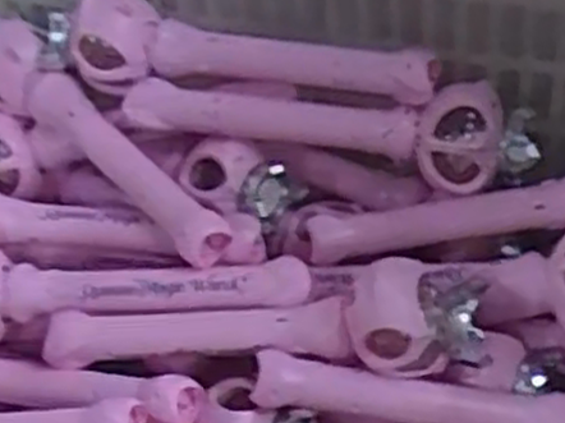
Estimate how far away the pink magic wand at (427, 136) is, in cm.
89.2
